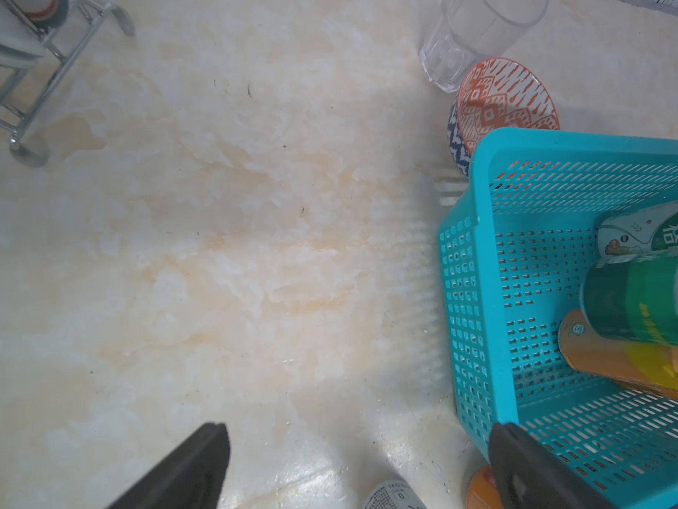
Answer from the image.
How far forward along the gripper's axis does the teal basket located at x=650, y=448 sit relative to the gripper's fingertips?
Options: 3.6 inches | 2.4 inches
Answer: 3.6 inches
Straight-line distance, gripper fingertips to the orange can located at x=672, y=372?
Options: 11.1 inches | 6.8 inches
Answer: 11.1 inches
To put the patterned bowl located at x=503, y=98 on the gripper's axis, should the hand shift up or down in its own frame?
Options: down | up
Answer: up
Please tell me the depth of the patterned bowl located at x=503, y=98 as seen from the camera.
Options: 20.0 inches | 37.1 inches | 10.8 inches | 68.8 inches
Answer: 10.8 inches
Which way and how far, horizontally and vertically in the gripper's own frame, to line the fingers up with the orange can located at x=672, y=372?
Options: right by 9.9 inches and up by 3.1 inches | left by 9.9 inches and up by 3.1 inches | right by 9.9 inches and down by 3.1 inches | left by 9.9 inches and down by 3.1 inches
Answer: right by 9.9 inches and down by 3.1 inches
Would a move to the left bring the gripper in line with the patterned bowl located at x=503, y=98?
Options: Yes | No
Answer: No
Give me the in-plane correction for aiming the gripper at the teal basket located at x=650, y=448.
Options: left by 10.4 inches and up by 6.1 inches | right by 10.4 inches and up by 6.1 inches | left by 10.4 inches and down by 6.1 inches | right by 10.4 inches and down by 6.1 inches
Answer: right by 10.4 inches and down by 6.1 inches
